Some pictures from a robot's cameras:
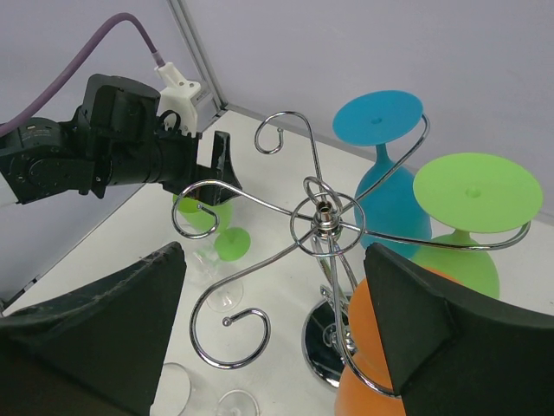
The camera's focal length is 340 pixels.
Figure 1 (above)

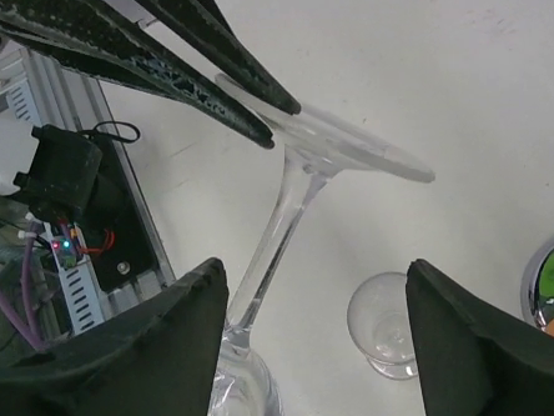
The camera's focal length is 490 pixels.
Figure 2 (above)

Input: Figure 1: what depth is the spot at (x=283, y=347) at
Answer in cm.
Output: About 52.2 cm.
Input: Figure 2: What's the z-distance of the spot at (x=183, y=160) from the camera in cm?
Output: About 59.8 cm.
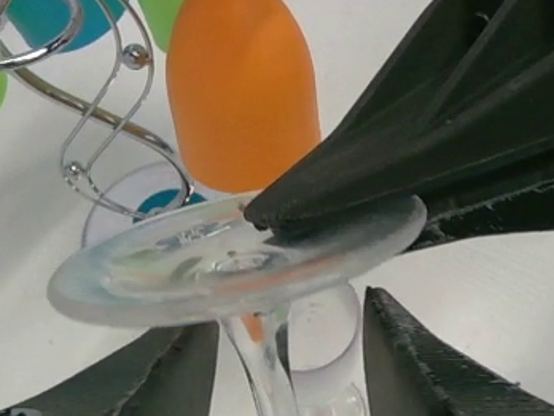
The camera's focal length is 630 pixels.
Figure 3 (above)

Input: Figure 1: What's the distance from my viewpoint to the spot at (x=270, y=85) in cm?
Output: About 79.3 cm.
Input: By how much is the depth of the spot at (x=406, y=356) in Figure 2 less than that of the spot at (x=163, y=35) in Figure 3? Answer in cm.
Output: 12.5 cm.
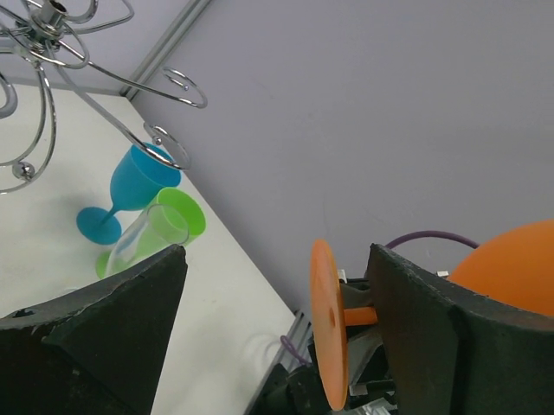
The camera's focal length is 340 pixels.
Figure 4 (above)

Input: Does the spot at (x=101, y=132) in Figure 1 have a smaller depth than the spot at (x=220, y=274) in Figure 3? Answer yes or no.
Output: No.
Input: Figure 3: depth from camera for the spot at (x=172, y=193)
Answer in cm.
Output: About 53.9 cm.
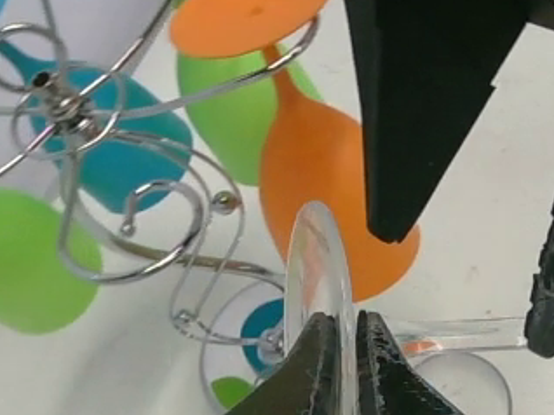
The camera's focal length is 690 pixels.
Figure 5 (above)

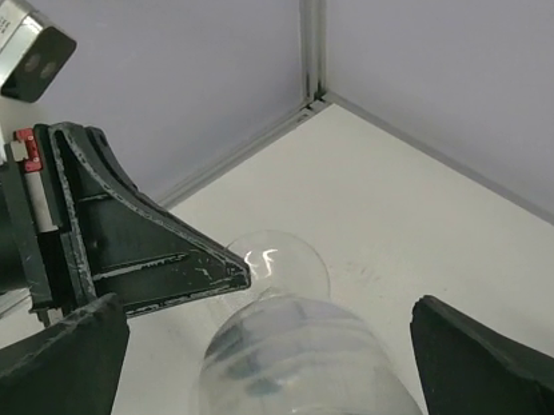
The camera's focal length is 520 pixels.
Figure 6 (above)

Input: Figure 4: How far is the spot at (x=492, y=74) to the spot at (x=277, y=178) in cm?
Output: About 46.5 cm.
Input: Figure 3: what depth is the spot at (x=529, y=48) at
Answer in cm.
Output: About 12.9 cm.
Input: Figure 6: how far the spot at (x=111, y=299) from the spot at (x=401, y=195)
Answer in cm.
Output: About 62.4 cm.
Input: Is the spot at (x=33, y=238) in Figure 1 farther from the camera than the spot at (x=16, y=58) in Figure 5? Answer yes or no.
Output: Yes.
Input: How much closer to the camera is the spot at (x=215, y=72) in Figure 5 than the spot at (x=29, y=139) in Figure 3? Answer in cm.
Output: 20.8 cm.
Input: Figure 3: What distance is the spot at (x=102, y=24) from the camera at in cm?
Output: About 41.6 cm.
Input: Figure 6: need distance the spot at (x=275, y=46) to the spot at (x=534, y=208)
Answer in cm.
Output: About 45.2 cm.
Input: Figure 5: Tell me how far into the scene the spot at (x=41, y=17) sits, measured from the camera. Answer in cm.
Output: About 77.5 cm.
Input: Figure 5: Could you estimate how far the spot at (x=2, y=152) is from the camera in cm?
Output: About 75.5 cm.
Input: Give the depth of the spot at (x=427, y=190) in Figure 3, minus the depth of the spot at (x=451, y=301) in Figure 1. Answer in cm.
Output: 3.6 cm.
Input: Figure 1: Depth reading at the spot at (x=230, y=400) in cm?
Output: About 49.1 cm.
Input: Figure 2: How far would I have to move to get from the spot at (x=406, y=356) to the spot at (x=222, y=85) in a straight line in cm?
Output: About 20.4 cm.
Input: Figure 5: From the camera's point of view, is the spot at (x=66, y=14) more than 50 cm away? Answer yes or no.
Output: Yes.
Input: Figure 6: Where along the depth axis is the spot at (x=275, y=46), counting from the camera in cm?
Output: About 83.3 cm.
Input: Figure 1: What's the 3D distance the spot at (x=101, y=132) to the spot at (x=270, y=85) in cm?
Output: About 52.6 cm.
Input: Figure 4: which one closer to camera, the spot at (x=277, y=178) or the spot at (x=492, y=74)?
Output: The spot at (x=492, y=74).
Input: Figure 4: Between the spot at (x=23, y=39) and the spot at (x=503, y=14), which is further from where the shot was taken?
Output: The spot at (x=503, y=14).
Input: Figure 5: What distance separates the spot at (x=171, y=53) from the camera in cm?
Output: About 86.2 cm.
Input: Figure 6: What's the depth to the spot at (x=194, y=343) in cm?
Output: About 58.3 cm.
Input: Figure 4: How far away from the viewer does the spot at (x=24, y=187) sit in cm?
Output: About 49.7 cm.
